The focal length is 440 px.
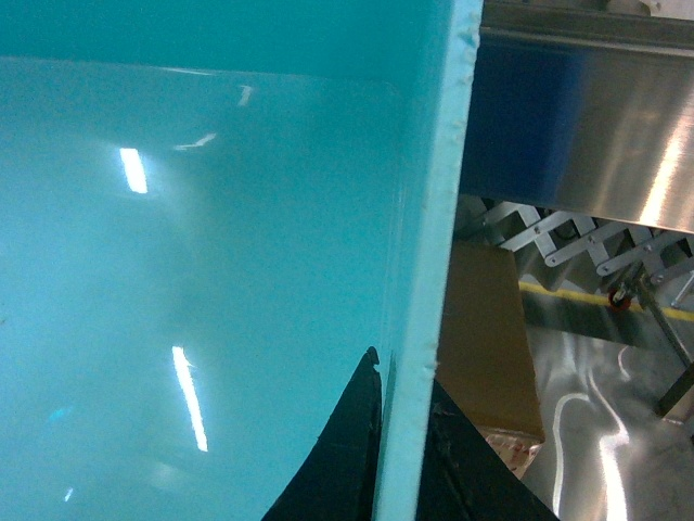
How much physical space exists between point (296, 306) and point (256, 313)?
0.050 ft

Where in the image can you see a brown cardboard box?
(487, 337)

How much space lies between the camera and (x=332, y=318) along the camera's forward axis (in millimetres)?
152

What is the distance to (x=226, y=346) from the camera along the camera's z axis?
158 mm

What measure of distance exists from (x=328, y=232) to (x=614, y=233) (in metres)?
0.963

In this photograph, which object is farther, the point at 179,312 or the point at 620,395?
the point at 620,395

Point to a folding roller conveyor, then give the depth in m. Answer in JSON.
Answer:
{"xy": [586, 238], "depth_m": 0.949}

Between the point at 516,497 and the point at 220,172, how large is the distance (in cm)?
14.7

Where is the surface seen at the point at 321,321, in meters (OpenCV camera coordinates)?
(-0.011, 0.018, 0.152)

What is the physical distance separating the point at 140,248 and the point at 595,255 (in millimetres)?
1009

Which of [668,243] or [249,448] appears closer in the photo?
[249,448]

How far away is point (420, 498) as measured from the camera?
0.245 ft

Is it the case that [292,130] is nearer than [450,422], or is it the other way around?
[450,422]

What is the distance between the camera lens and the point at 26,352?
0.566 ft

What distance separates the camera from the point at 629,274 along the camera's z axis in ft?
3.272

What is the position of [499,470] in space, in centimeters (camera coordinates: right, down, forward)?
(2.3, 3.1, 6.8)

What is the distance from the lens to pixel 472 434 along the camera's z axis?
0.075m

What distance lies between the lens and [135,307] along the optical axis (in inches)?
6.57

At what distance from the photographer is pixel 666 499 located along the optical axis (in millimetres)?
738
